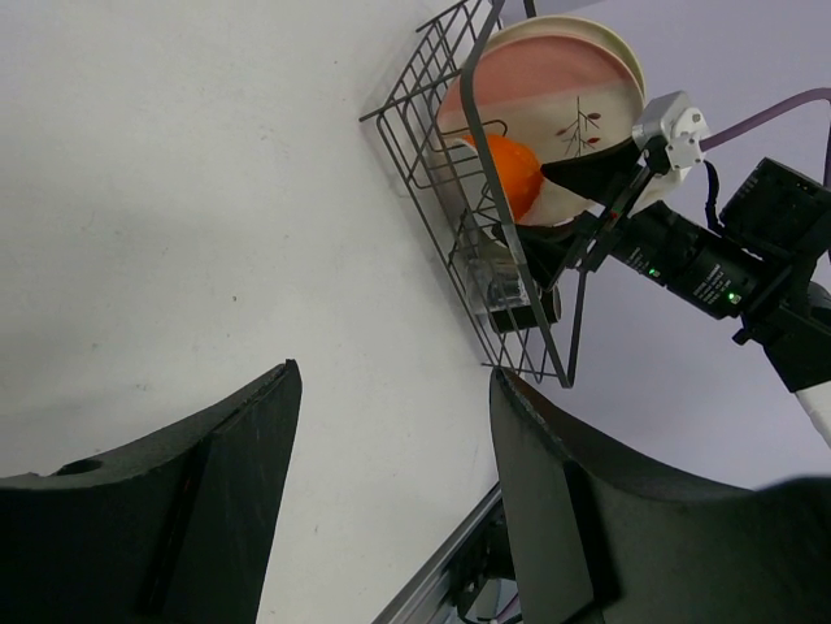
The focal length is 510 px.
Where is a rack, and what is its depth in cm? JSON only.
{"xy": [507, 306], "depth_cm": 56.1}
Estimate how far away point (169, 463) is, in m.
0.08
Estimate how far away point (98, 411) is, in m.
0.23
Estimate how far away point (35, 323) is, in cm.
21.3
